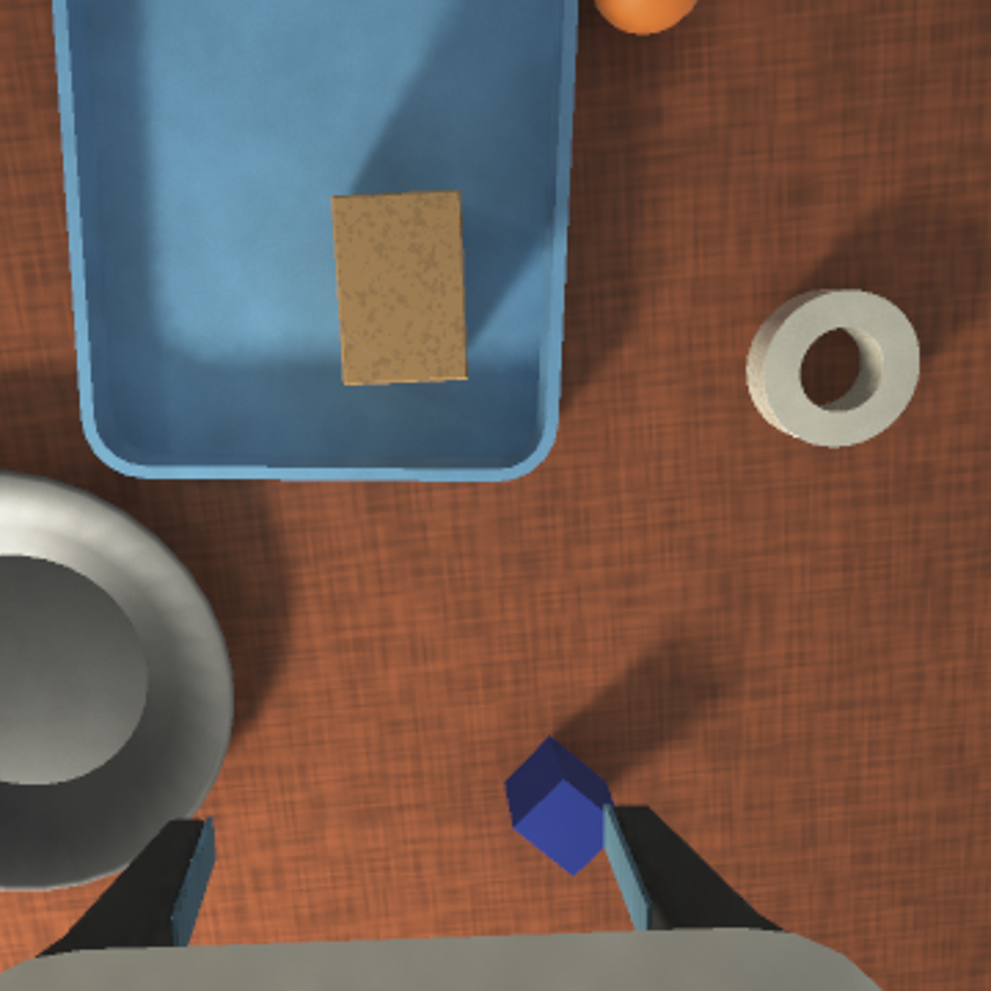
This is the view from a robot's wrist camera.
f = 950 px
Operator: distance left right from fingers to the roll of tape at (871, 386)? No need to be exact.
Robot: 18 centimetres to the right, approximately.
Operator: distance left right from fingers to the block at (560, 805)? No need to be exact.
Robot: 6 centimetres to the right, approximately.
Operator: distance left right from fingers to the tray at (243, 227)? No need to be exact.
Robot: 6 centimetres to the left, approximately.
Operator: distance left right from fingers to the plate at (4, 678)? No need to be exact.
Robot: 17 centimetres to the left, approximately.
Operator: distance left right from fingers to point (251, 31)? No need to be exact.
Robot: 5 centimetres to the left, approximately.
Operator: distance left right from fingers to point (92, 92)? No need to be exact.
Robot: 11 centimetres to the left, approximately.
